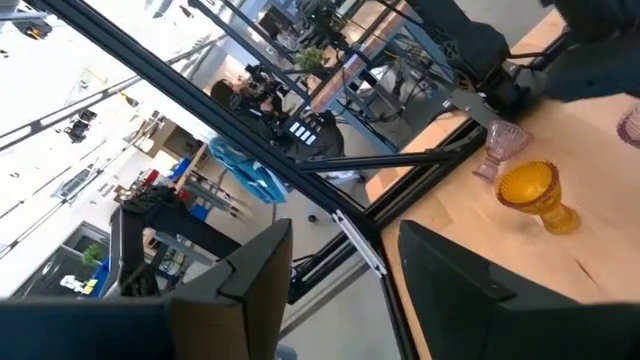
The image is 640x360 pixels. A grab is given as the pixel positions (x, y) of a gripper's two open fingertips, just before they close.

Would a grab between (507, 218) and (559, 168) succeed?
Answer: Yes

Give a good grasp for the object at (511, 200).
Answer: [[503, 217], [574, 172]]

